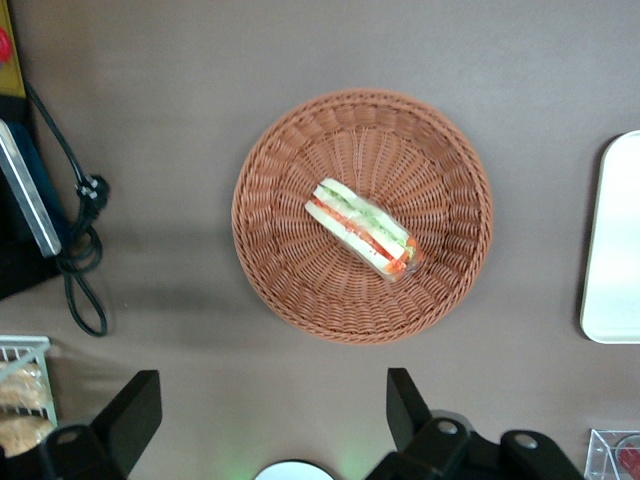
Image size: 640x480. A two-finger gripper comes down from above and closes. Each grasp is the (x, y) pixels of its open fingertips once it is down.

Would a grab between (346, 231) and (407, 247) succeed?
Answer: No

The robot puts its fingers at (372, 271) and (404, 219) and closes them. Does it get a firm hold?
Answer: Yes

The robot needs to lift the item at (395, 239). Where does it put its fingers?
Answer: [[361, 265], [394, 212]]

